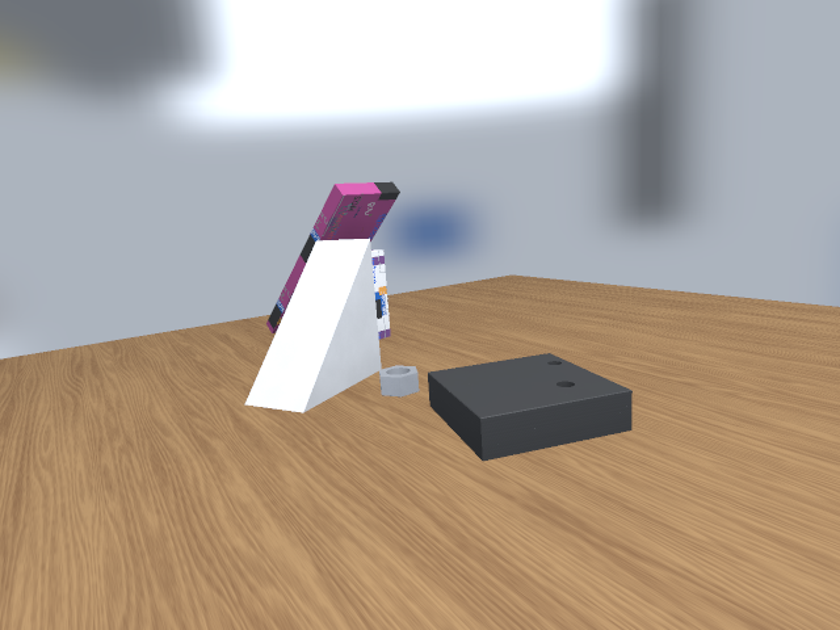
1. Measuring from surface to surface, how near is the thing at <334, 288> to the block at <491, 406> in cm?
9.1
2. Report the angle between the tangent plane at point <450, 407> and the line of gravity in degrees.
0
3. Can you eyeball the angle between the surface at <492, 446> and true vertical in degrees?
0
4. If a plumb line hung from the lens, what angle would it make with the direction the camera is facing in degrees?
79
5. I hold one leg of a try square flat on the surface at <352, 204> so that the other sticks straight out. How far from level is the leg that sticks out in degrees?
46
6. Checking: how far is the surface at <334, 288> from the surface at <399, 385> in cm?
11.2
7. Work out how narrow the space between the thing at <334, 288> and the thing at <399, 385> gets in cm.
3.0
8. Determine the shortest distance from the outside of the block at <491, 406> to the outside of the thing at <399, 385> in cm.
3.4
